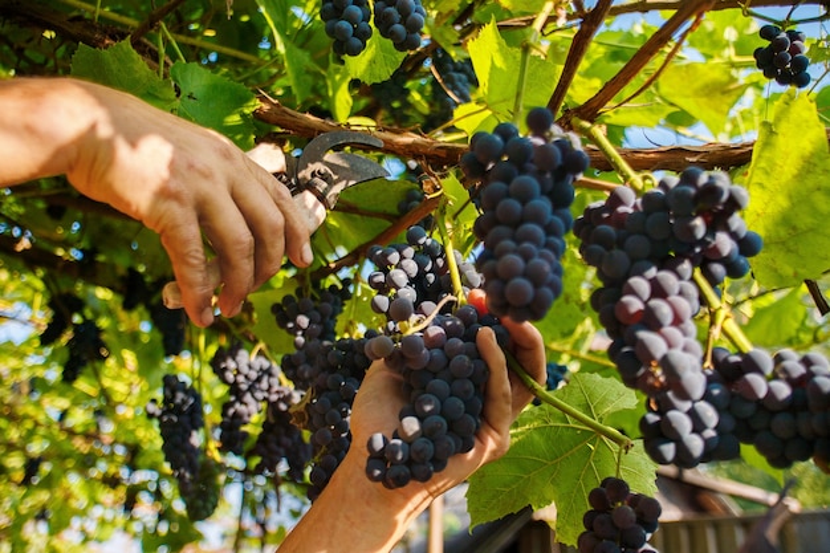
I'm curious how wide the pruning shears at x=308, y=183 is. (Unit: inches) roughly 2.5 inches
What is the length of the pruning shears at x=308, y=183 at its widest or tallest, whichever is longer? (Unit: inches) It comes to about 8.0 inches.
